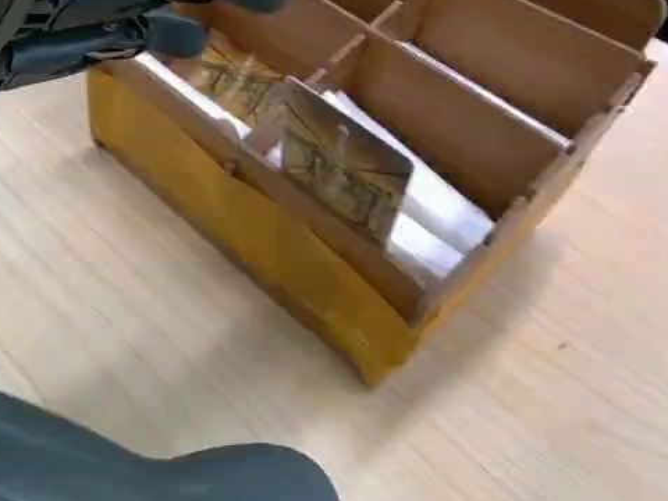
The camera sees the spot at 375,358 at a depth of 25 centimetres.
Relative to the camera, the spot at 171,203 sits at a depth of 30 centimetres.
Going straight from the spot at 352,85 to the spot at 171,203 covers 11 centimetres.
Going straight from the spot at 375,358 to the spot at 281,194 covers 8 centimetres.
